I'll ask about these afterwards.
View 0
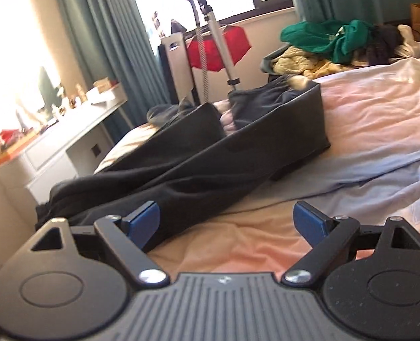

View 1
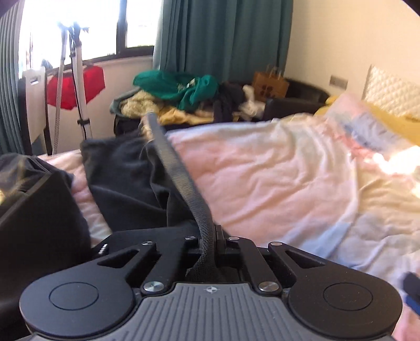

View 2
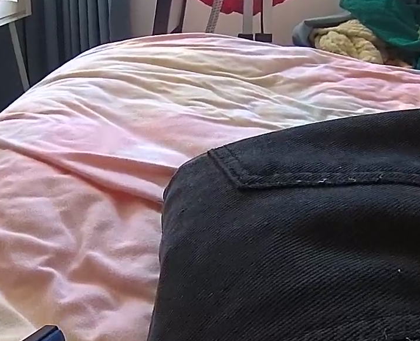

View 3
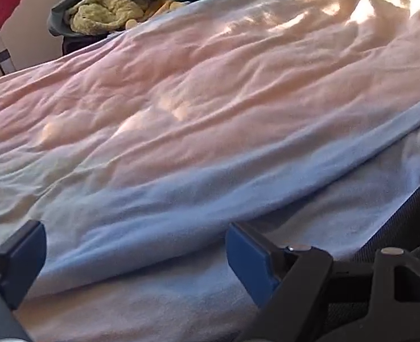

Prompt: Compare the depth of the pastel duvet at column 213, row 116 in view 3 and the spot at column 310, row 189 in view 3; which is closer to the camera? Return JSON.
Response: {"answer": "spot at column 310, row 189 in view 3"}

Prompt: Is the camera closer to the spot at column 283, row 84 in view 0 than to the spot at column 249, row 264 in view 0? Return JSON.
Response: {"answer": false}

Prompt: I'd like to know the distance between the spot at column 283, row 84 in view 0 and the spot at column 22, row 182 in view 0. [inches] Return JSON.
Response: {"answer_in": 51.2}

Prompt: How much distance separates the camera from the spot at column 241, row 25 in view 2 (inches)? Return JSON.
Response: {"answer_in": 56.4}

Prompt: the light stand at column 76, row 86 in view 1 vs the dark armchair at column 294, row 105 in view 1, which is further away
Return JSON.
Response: {"answer": "dark armchair"}

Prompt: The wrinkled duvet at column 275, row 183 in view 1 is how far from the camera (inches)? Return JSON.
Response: {"answer_in": 14.4}

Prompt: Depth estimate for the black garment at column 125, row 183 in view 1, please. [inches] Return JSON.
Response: {"answer_in": 11.6}

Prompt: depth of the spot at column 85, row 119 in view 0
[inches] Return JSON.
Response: {"answer_in": 58.2}

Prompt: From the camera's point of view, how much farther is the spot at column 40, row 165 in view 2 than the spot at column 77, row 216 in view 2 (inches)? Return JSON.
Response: {"answer_in": 2.0}

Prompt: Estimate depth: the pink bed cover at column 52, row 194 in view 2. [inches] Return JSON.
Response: {"answer_in": 12.3}

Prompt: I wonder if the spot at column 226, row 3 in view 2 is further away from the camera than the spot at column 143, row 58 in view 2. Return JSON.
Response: {"answer": true}

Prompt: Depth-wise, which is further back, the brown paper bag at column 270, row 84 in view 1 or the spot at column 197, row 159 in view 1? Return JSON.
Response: {"answer": "brown paper bag at column 270, row 84 in view 1"}

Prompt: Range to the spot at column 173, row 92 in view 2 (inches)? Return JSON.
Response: {"answer_in": 21.4}

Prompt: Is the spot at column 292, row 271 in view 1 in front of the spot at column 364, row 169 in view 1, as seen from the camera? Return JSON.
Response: {"answer": true}

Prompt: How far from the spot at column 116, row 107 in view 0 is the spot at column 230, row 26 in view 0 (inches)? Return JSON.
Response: {"answer_in": 40.7}

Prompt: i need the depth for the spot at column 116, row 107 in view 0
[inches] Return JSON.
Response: {"answer_in": 69.8}

